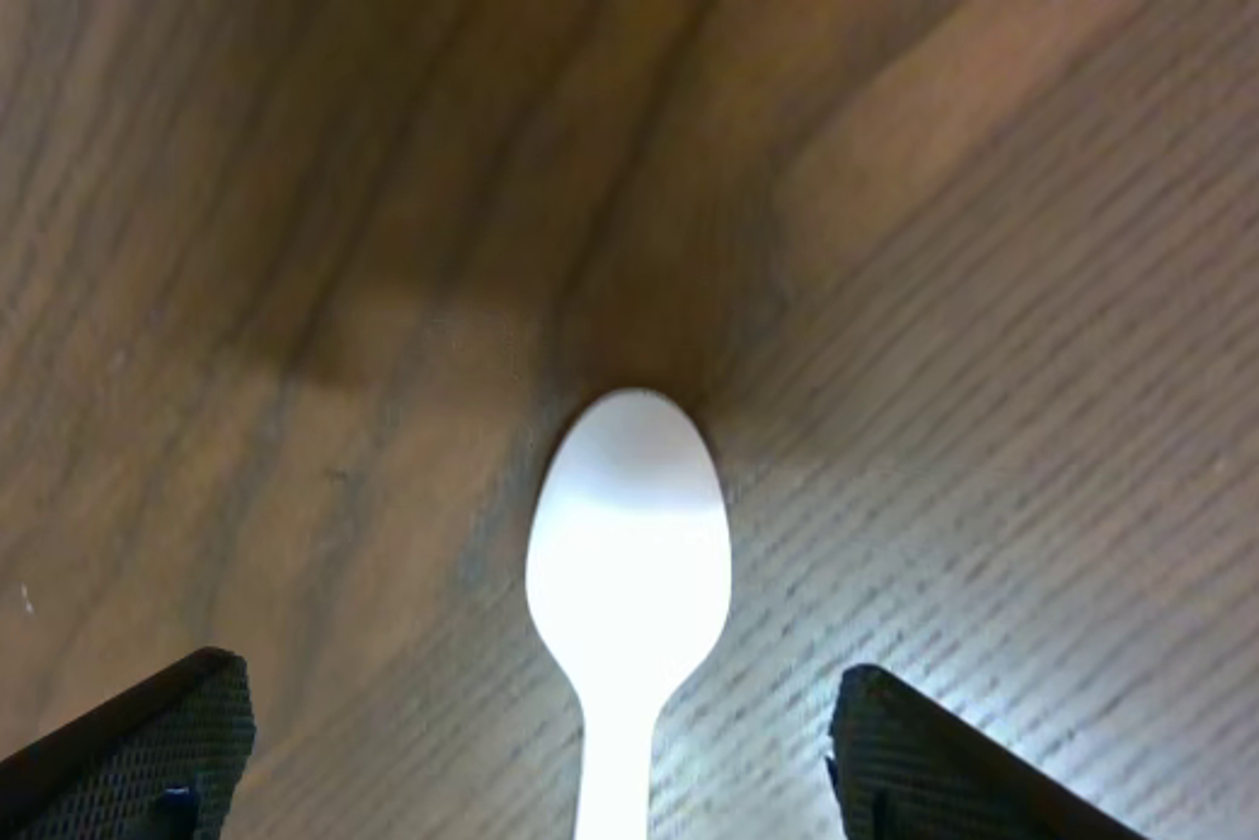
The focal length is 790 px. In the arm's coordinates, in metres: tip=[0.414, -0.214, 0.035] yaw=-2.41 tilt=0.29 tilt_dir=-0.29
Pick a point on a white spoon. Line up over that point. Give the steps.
White spoon: pixel (630, 533)
Where the gripper would land: (573, 587)
Offset right in the image ≈ 0.010 m
Offset up in the image ≈ 0.010 m
Image right, in the arm's axes = (cos(yaw), sin(yaw)) = (cos(-2.41), sin(-2.41)) = (-0.744, -0.668)
Image up, in the arm's axes = (-sin(yaw), cos(yaw)) = (0.668, -0.744)
Move = offset right × image right + offset up × image up = 0.010 × (-0.744, -0.668) + 0.010 × (0.668, -0.744) = (-0.001, -0.014) m
Target = tip + move = (0.414, -0.214) + (-0.001, -0.014) = (0.413, -0.228) m
Distance to move = √((-0.001)² + (-0.014)²) = 0.014 m
Lined up already (within 0.02 m)? 0.014 < 0.02, so yes
